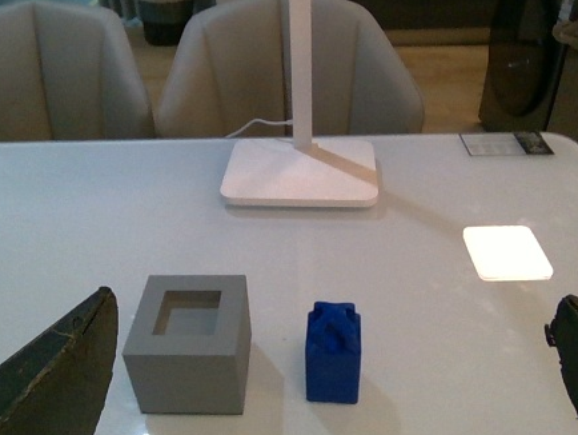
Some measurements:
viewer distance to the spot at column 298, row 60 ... 70 cm
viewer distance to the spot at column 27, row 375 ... 8 cm
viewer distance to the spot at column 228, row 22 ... 94 cm
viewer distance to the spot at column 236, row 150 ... 79 cm
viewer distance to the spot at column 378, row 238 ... 67 cm
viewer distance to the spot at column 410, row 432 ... 45 cm
